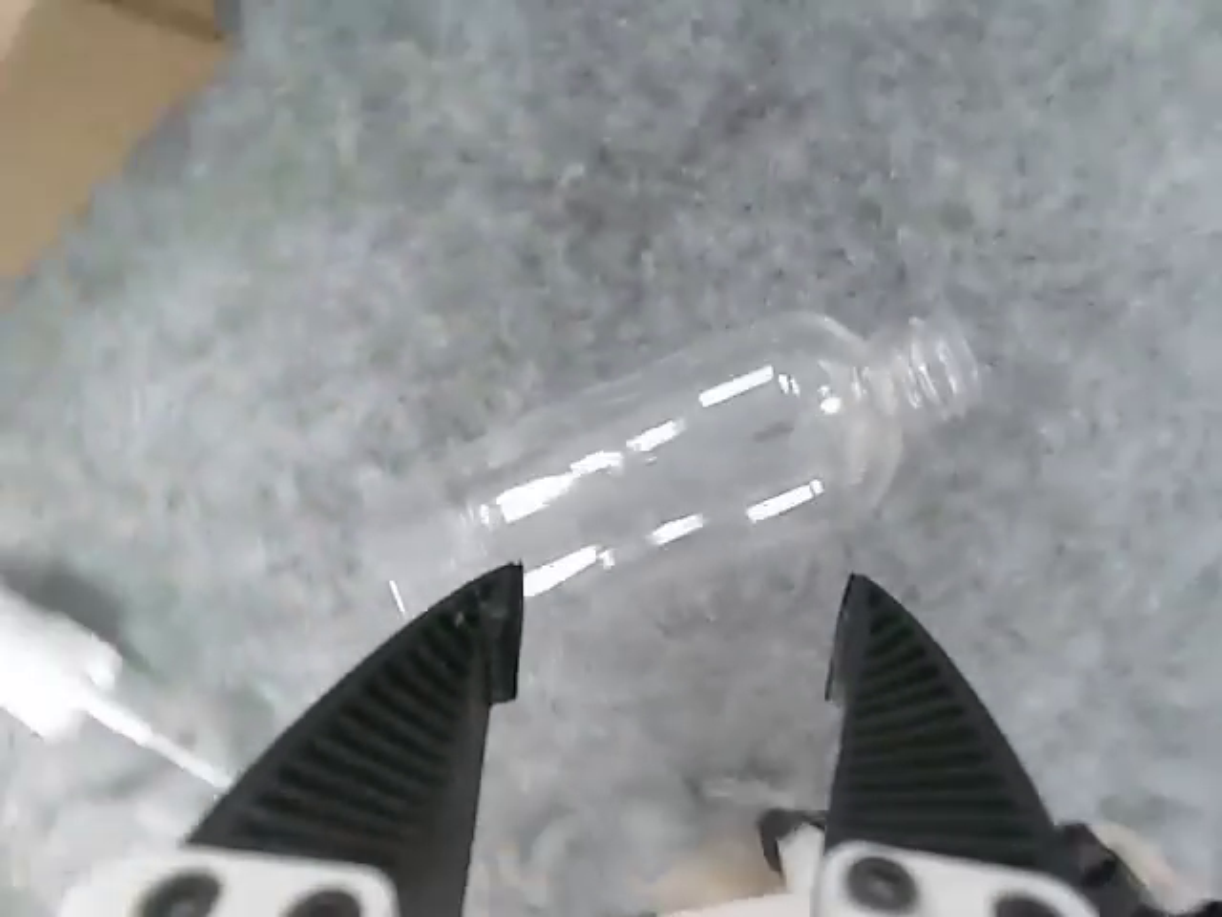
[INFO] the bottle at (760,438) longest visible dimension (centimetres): 14.0
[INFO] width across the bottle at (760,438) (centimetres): 4.5
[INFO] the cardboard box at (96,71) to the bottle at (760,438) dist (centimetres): 14.8
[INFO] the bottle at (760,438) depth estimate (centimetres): 18.4
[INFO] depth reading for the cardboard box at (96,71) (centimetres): 16.3
